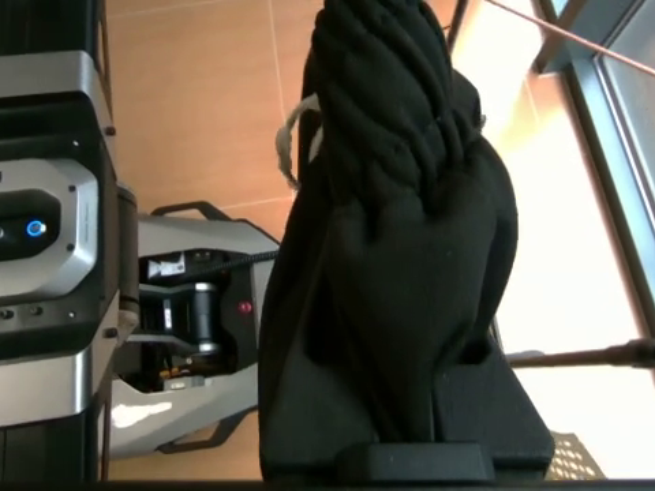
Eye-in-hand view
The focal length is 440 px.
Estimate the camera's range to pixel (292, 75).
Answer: I'd say 147 cm.
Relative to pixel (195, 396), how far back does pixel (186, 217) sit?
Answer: Pixel (186, 217) is farther by 19 cm.
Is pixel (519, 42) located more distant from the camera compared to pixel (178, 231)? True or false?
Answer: true
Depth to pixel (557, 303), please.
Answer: It's roughly 123 cm from the lens.
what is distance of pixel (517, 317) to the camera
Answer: Roughly 123 cm.
